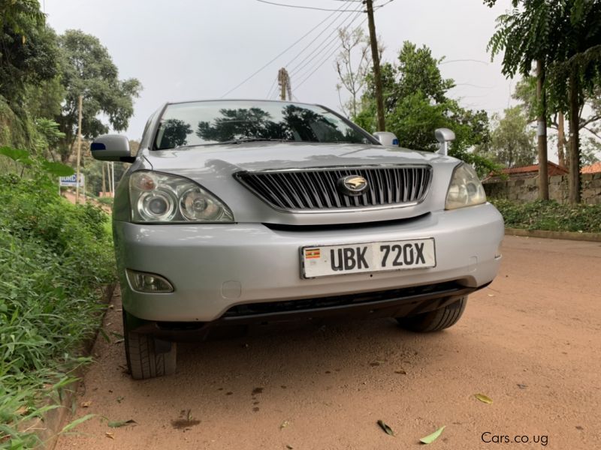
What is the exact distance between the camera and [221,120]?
286 cm

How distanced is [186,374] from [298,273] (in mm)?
1038

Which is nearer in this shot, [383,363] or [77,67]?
[383,363]

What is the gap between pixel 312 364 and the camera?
2.38m

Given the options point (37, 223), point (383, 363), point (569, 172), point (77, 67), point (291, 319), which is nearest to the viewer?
point (291, 319)

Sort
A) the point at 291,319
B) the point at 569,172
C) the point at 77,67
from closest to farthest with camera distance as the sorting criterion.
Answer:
1. the point at 291,319
2. the point at 569,172
3. the point at 77,67

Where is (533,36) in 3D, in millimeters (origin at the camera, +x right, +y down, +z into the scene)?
(5176, -4192, 10078)

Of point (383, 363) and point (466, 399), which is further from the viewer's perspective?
point (383, 363)

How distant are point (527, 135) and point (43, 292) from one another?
36894 mm

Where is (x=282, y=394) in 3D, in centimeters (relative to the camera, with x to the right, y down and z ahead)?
(-8, 77, 207)

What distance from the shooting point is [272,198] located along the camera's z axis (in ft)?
5.83

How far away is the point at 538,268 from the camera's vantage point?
4.94 metres

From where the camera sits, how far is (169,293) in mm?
1672

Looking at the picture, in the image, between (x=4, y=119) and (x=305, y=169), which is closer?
(x=305, y=169)

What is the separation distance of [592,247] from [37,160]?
323 inches

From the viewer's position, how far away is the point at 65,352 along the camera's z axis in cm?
234

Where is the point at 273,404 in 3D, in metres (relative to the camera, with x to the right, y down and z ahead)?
(-0.12, 0.78, 1.98)

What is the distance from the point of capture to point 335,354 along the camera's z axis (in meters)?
2.50

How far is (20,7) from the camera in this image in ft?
29.9

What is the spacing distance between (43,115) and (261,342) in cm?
2762

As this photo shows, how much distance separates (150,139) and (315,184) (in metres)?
1.23

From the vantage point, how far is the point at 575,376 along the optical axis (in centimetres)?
210

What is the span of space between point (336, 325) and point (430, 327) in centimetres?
60
